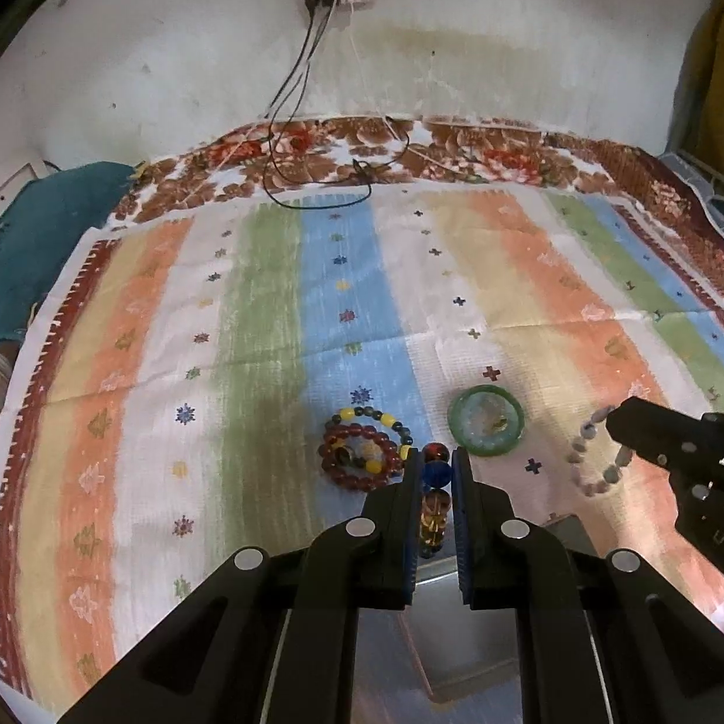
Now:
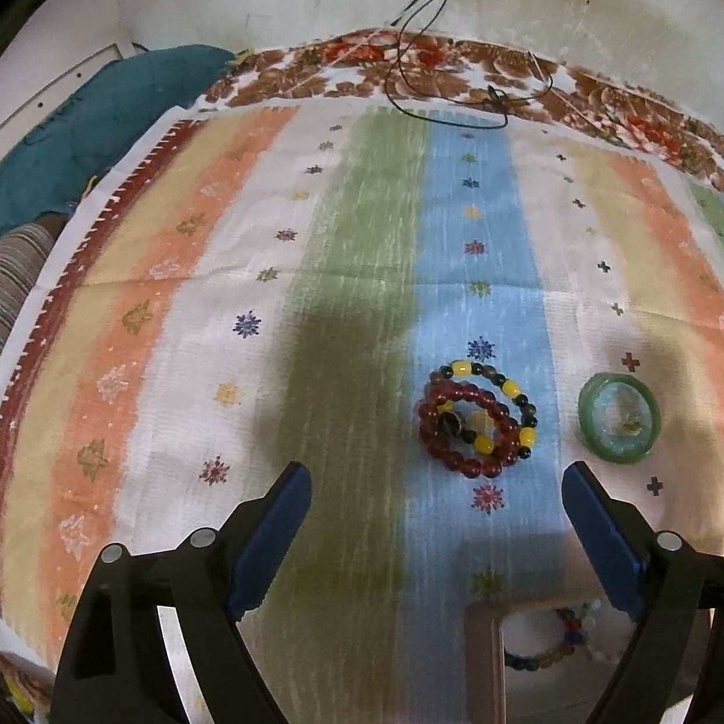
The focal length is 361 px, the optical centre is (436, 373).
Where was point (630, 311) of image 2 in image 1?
[487, 331]
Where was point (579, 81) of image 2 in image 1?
[435, 131]
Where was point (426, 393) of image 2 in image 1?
[324, 439]
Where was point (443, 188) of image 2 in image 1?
[318, 270]
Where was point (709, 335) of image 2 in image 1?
[572, 329]
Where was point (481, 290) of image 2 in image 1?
[354, 350]
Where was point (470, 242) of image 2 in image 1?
[343, 312]
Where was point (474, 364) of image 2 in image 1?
[356, 408]
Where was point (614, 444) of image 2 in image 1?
[484, 442]
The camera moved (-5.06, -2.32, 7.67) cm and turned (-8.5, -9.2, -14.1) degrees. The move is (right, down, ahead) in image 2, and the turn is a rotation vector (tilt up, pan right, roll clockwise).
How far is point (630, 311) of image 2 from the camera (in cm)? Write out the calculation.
Same point in image 1: (487, 331)
Lens distortion: too large to triangulate
Estimated depth: about 32.1 cm
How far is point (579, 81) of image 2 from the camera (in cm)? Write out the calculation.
Same point in image 1: (435, 131)
Lens distortion: too large to triangulate
Estimated depth: about 55.6 cm
